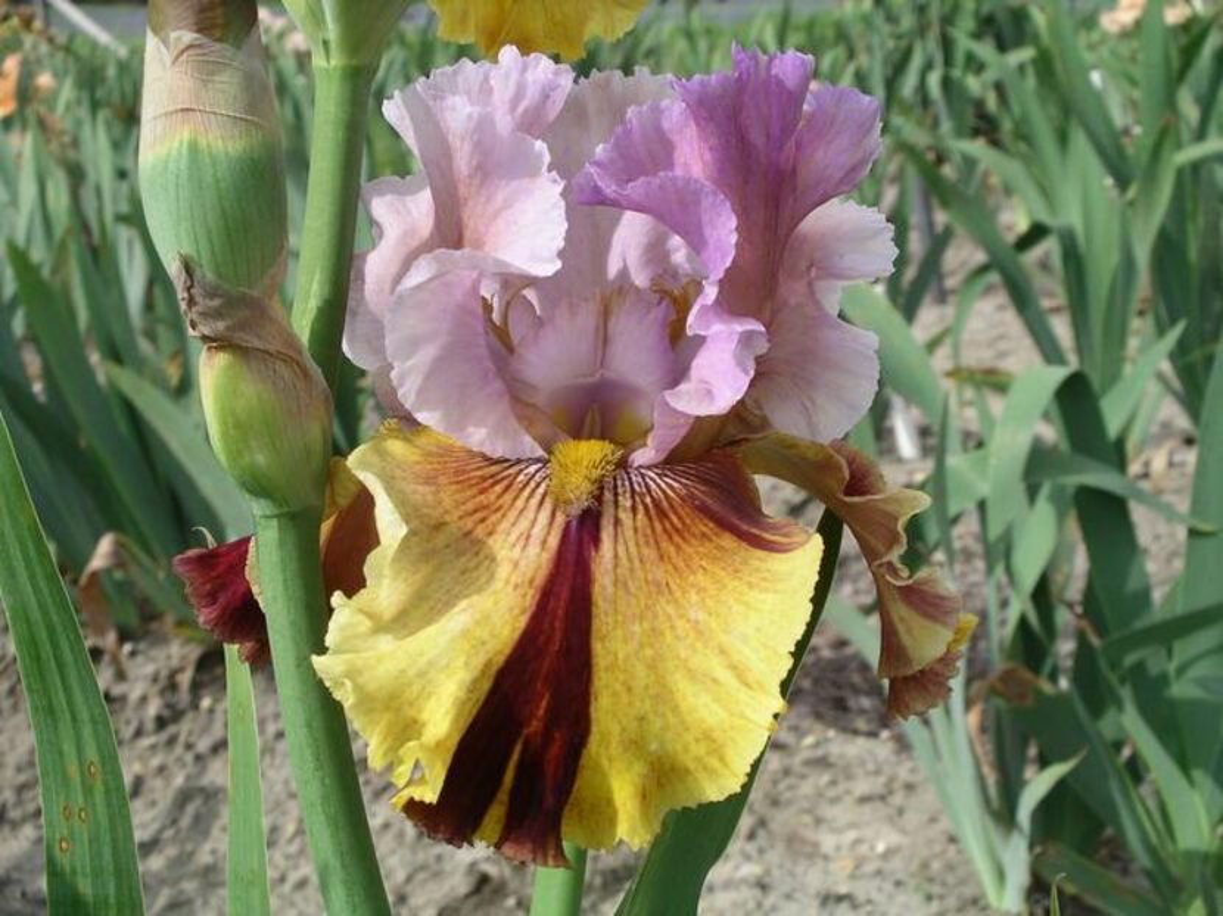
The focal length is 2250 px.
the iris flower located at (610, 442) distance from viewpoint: 41.7 centimeters
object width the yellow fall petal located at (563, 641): 7.9 centimeters
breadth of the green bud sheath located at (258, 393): 2.0 centimeters
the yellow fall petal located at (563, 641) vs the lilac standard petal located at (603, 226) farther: the lilac standard petal
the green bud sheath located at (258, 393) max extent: 4.5 centimeters
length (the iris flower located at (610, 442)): 13.8 centimeters
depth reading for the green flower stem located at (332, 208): 37.6 centimeters
